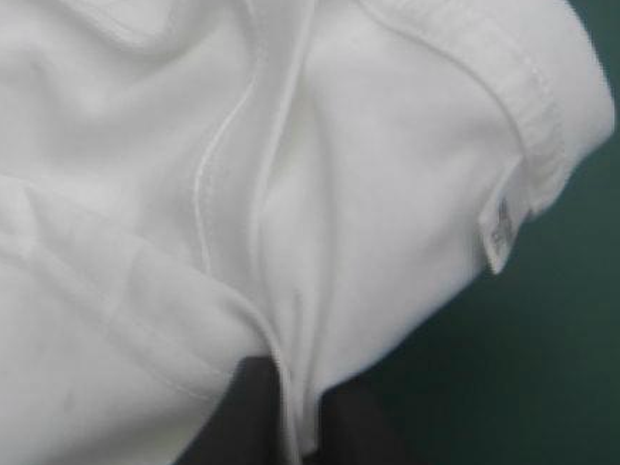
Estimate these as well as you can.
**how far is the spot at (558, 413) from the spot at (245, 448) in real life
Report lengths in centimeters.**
About 13 cm

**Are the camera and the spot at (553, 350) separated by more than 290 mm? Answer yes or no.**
No

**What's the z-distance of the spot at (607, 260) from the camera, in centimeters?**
About 19 cm

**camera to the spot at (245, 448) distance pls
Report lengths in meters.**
About 0.09 m

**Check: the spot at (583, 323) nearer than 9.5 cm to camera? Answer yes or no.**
No

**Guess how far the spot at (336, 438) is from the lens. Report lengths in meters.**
About 0.09 m

